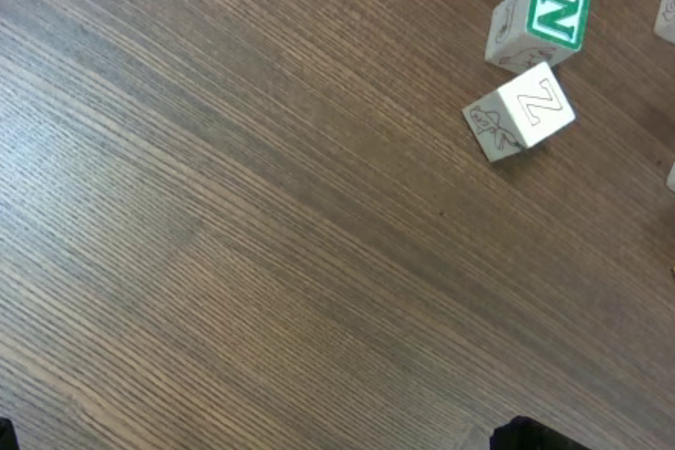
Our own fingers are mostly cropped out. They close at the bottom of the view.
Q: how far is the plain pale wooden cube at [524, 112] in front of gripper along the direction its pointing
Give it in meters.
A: Around 0.162 meters
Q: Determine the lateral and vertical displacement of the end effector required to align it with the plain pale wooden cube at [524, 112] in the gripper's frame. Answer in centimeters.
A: Right 11.8 centimeters; up 3.7 centimeters
